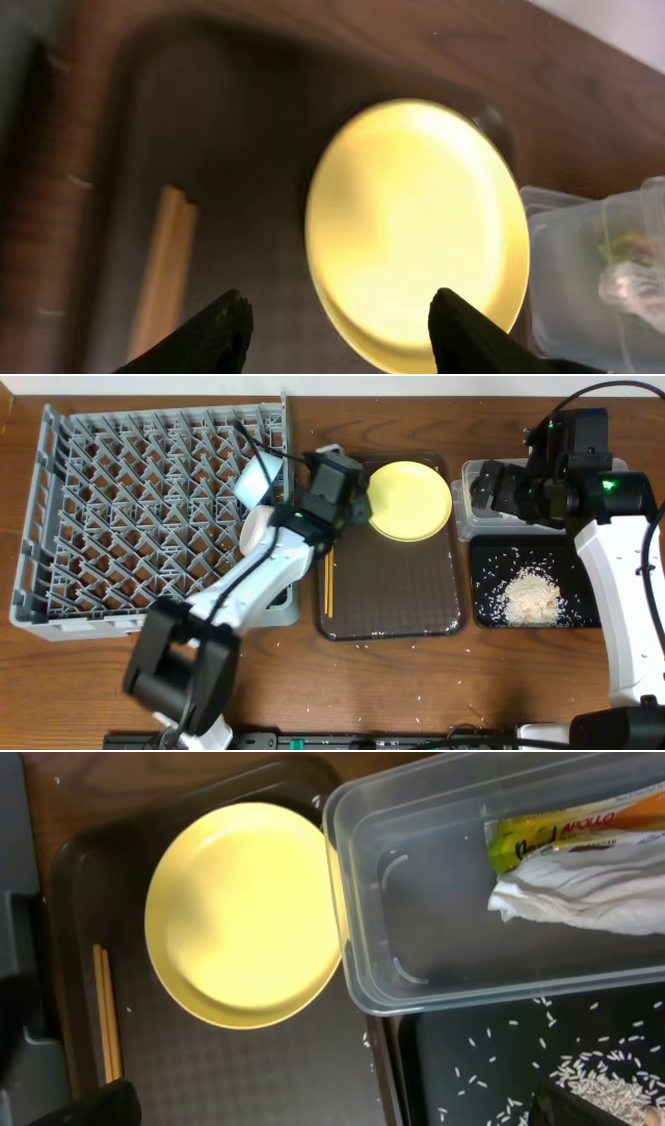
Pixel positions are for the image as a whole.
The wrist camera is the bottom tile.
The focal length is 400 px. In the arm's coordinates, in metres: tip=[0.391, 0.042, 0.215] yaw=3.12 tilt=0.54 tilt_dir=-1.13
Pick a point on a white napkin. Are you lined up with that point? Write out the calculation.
White napkin: at (620, 887)
Going straight down, the gripper lands at: (404, 1029)
Gap right in the image: about 0.141 m
Gap up in the image: about 0.097 m
Image right, in the arm's axes = (cos(yaw), sin(yaw)) = (cos(3.12), sin(3.12)) = (-1.000, 0.022)
Image up, in the arm's axes = (-sin(yaw), cos(yaw)) = (-0.022, -1.000)
Move = gap right * image right + gap up * image up = 0.141 * (-1.000, 0.022) + 0.097 * (-0.022, -1.000) = (-0.143, -0.094) m
New position = tip + move = (0.391, 0.042) + (-0.143, -0.094) = (0.248, -0.052) m
Length of the move = sqrt((-0.143)^2 + (-0.094)^2) = 0.171 m
Lined up (within 0.02 m)? 0.171 >= 0.02, so no
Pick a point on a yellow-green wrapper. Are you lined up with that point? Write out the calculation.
Yellow-green wrapper: at (588, 823)
Going straight down, the gripper lands at: (404, 1029)
Gap right in the image: about 0.124 m
Gap up in the image: about 0.141 m
Image right, in the arm's axes = (cos(yaw), sin(yaw)) = (cos(3.12), sin(3.12)) = (-1.000, 0.022)
Image up, in the arm's axes = (-sin(yaw), cos(yaw)) = (-0.022, -1.000)
Move = gap right * image right + gap up * image up = 0.124 * (-1.000, 0.022) + 0.141 * (-0.022, -1.000) = (-0.127, -0.138) m
New position = tip + move = (0.391, 0.042) + (-0.127, -0.138) = (0.264, -0.096) m
Length of the move = sqrt((-0.127)^2 + (-0.138)^2) = 0.188 m
Lined up (within 0.02 m)? 0.188 >= 0.02, so no
